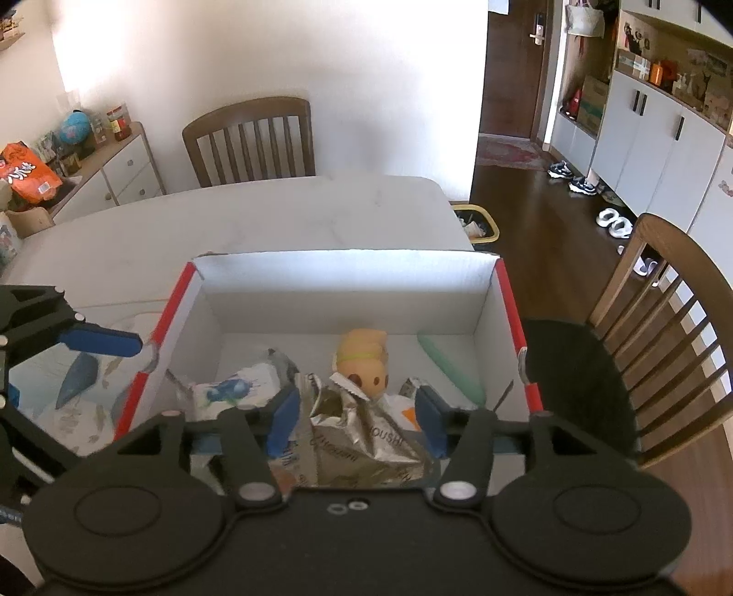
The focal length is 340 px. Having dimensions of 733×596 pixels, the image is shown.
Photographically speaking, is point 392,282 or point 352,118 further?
point 352,118

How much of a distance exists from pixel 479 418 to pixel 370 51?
120.0 centimetres

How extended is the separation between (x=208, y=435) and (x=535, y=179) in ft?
8.656

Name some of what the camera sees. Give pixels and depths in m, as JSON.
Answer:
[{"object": "orange plush toy", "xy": [362, 362], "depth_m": 0.277}, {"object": "crumpled silver foil packet", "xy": [362, 436], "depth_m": 0.214}, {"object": "blueberry bread packet", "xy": [238, 394], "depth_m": 0.227}, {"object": "patterned sheet", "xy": [78, 404], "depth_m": 0.310}, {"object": "mint green stick", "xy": [451, 367], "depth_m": 0.327}]

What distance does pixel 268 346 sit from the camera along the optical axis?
0.354 m

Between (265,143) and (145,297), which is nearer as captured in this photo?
(145,297)

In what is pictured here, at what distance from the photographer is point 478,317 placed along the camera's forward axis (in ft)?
1.079

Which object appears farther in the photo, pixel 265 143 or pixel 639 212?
pixel 639 212

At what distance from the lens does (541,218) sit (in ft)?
5.891

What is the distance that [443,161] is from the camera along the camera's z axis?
121.2cm

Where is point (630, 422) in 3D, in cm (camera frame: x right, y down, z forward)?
(61.0, 24.5, 55.9)

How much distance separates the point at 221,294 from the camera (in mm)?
322

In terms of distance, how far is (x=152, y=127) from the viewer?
1022 mm

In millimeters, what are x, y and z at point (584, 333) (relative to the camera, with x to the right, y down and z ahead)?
(569, 50, 725)

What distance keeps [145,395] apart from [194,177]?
130.5 cm

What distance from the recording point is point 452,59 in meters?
0.892

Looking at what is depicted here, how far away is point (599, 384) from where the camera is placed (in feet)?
2.076

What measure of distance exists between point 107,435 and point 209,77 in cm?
118.3
